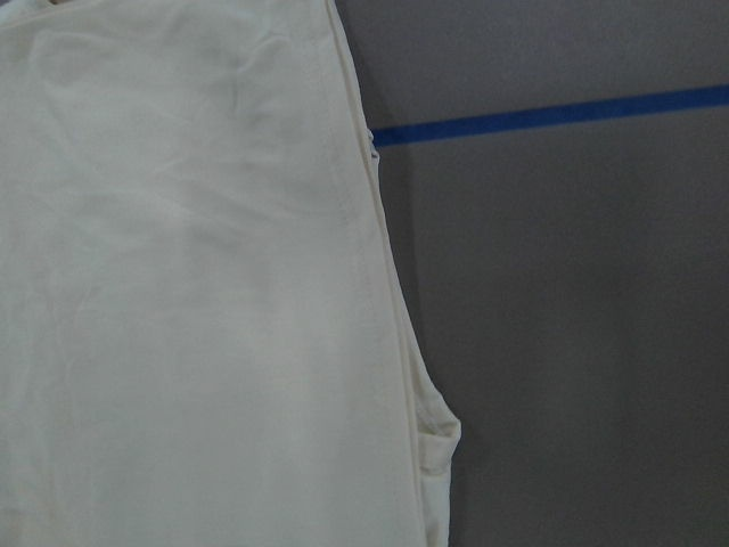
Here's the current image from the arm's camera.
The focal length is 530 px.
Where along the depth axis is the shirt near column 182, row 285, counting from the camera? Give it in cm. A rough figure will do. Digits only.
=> 31
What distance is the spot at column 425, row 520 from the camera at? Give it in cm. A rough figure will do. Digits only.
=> 28
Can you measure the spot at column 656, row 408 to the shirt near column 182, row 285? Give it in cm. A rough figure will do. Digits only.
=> 27
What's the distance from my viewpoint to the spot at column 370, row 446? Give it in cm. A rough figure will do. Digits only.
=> 29
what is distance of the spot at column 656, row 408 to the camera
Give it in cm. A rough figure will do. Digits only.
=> 27
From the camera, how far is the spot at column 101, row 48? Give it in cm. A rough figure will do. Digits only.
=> 31
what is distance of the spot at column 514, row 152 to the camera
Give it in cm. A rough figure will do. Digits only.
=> 28
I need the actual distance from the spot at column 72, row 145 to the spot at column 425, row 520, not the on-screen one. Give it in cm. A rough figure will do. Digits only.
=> 30
